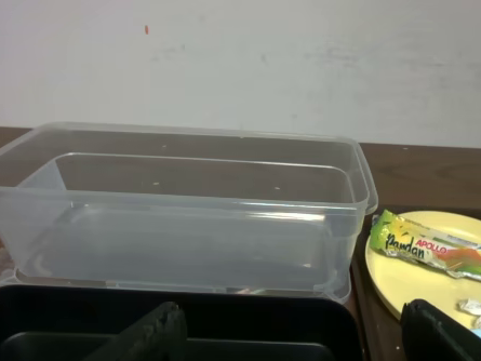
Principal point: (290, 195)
Please report the offset of the snack wrapper from the fingertips as a signed x, y, z triple in millimetres along the camera axes x right, y down, z forward.
[121, 14, 265]
